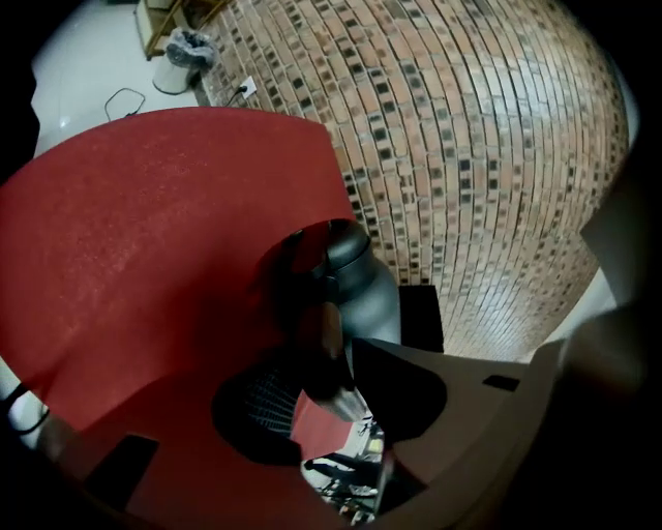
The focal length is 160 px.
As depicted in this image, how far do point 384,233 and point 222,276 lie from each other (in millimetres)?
732

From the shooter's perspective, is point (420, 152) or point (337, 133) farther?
point (337, 133)

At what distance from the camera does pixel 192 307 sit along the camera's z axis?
3.98 inches

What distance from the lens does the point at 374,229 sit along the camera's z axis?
74.2 centimetres

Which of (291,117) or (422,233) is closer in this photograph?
(291,117)

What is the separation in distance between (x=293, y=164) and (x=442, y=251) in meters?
0.781

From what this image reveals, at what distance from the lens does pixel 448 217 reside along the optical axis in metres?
0.572

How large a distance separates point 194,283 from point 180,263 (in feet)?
0.065

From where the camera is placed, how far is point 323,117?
19.82 inches

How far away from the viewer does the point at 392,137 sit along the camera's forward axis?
473 millimetres

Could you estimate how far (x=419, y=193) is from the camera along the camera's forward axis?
563mm

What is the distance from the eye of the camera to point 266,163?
0.179m

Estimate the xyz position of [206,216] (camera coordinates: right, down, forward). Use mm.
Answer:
(-107, -38, 117)

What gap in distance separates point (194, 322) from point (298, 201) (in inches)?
8.14

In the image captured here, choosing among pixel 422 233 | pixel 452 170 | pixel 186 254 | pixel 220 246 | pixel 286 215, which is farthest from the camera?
pixel 422 233

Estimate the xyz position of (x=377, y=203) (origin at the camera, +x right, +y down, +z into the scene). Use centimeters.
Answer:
(22.7, -25.2, 66.1)

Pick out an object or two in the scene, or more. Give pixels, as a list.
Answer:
- kettle handle (323, 348)

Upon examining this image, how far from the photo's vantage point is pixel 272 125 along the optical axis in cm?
18.4
